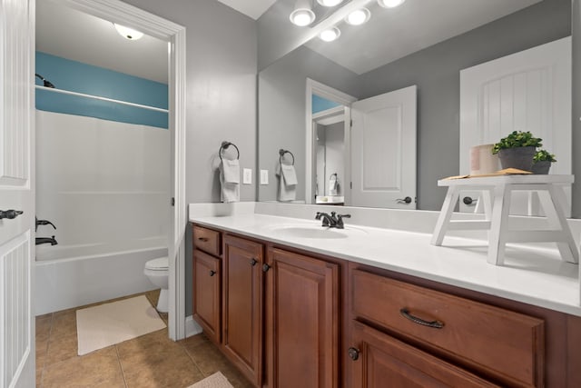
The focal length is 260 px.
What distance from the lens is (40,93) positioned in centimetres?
260

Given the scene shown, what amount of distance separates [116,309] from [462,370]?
8.07 feet

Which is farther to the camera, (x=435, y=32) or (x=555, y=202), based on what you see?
(x=435, y=32)

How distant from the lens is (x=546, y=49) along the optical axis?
0.88 meters

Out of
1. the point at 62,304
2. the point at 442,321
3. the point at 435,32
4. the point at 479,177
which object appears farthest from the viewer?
the point at 62,304

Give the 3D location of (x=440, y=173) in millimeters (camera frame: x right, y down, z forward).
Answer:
(660, -92, 1134)

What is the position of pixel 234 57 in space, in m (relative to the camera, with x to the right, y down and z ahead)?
(-0.43, -1.06, 2.01)

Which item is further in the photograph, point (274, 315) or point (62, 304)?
point (62, 304)

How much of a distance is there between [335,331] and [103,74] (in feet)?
12.0

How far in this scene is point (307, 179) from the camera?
5.94 feet

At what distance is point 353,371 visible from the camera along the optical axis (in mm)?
764

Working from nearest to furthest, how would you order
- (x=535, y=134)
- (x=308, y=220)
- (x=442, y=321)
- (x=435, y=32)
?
(x=442, y=321)
(x=535, y=134)
(x=435, y=32)
(x=308, y=220)

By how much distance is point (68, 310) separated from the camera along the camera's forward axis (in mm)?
2111

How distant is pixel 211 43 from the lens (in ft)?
6.18

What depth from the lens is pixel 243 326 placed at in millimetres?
1227

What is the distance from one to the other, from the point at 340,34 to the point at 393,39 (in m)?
0.37

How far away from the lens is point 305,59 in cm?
179

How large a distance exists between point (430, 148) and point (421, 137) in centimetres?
7

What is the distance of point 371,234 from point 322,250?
41 centimetres

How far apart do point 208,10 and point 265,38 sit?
446mm

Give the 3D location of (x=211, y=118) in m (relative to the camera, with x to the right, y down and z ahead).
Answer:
(-0.58, -0.55, 1.88)

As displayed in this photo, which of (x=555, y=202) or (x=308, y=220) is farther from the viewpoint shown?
(x=308, y=220)

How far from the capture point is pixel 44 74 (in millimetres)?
2682
